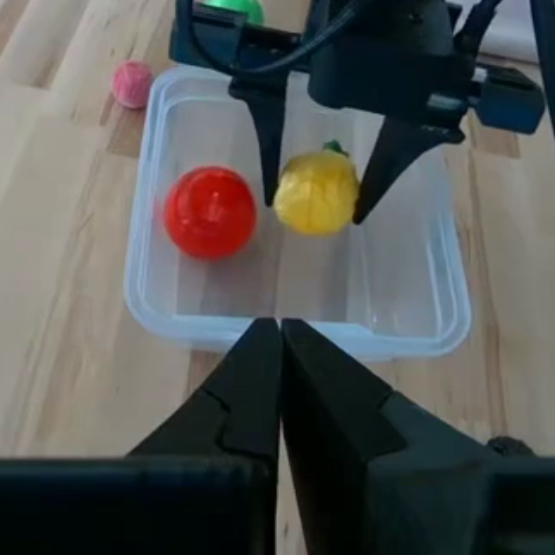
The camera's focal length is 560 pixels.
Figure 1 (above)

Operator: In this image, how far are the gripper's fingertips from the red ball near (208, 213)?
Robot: About 223 millimeters
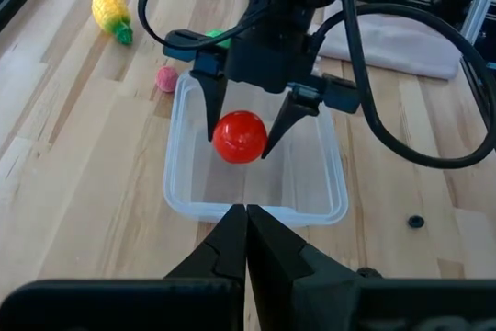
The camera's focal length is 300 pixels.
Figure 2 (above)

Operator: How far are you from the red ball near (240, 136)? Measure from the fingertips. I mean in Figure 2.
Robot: About 203 millimeters
